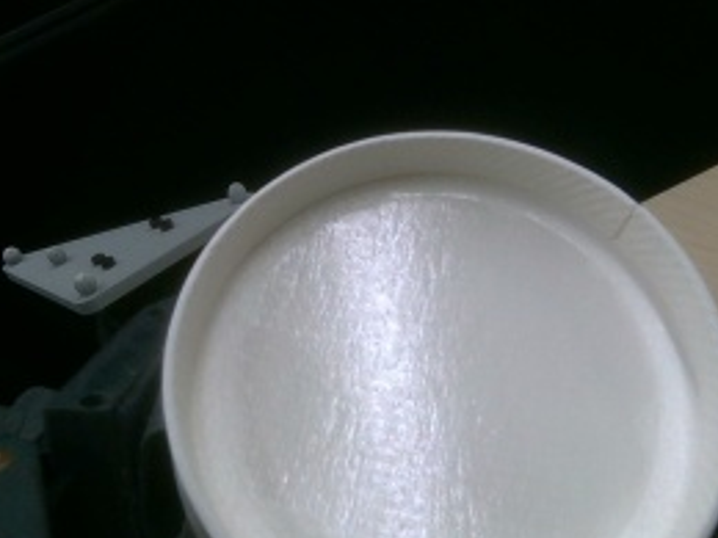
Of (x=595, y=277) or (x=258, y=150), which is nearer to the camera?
(x=595, y=277)

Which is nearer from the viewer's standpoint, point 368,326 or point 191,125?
point 368,326

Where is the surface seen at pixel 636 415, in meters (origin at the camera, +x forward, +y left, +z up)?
(0.077, -0.036, -0.019)

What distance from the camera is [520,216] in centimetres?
9.2

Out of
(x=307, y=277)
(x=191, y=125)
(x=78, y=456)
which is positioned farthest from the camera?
(x=191, y=125)

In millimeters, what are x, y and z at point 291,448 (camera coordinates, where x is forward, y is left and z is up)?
(75, 8, -23)

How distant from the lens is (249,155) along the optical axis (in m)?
0.90

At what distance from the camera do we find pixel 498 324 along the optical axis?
3.34 inches

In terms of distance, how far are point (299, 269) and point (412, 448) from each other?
2.9 centimetres

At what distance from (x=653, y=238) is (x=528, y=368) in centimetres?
2.5

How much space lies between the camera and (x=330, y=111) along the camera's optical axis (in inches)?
35.38

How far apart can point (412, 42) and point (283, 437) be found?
888 mm

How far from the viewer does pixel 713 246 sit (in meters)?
0.42

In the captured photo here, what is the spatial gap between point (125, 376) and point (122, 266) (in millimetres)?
117

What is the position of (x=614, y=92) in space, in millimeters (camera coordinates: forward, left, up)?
(970, -412, 285)

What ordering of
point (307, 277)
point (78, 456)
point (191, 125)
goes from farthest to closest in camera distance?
1. point (191, 125)
2. point (307, 277)
3. point (78, 456)

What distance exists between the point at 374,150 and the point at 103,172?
874 mm

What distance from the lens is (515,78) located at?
93.1 cm

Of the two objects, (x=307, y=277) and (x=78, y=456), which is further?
(x=307, y=277)

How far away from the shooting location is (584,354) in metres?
0.08

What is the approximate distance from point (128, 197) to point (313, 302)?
2.883 feet

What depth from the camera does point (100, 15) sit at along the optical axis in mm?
809

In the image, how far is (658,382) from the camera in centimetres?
7.9
